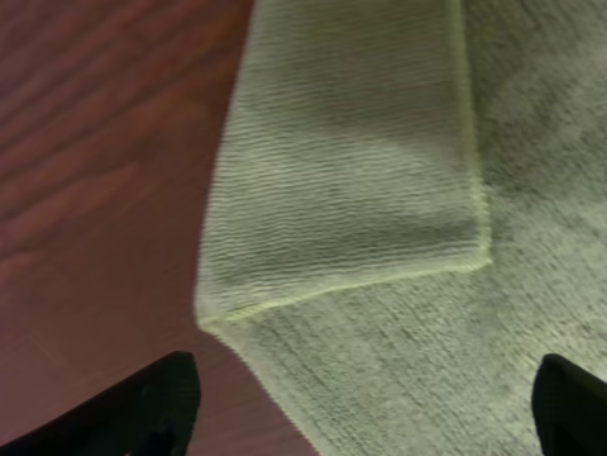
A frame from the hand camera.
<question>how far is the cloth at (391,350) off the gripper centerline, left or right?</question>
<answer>1.4 centimetres to the right.</answer>
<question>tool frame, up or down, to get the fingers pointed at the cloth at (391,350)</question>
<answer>Down.</answer>
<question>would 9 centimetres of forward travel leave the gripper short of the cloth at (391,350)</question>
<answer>No.</answer>
